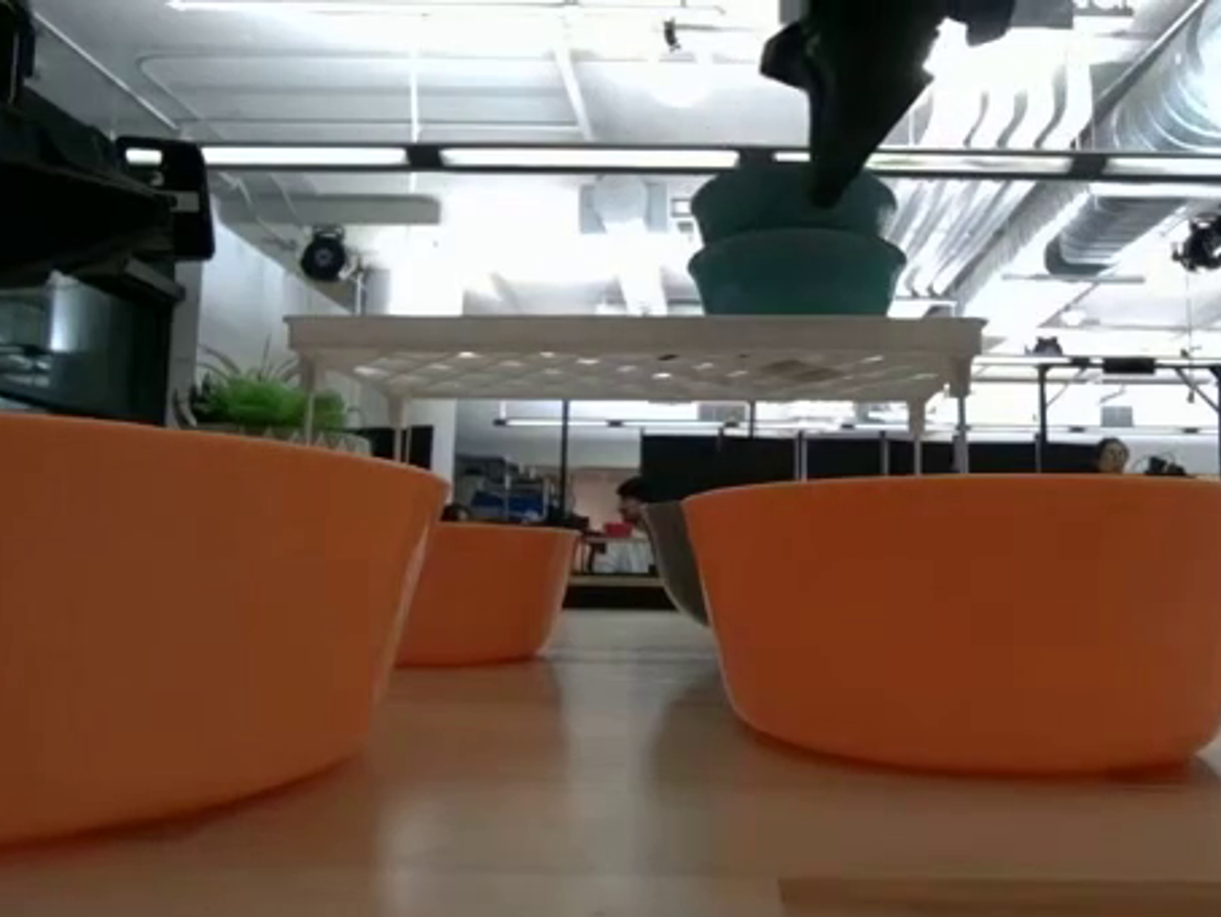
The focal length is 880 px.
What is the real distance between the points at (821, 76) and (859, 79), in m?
0.025
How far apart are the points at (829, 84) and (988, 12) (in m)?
0.093
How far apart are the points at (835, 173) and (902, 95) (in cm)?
4.8
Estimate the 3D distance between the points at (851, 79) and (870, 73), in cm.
1.2
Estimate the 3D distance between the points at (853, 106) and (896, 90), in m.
0.022
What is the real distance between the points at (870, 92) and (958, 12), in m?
0.080
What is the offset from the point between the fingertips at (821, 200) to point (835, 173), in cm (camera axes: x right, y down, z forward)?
0.6, -1.1, -1.0
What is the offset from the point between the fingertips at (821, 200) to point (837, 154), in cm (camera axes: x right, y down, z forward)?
0.6, -1.9, -1.4
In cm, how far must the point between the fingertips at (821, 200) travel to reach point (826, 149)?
2.6
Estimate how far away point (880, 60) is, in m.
0.416
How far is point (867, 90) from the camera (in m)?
0.438
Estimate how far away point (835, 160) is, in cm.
44.7
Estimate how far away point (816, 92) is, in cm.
45.7
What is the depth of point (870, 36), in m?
0.411
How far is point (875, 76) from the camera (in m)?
0.436
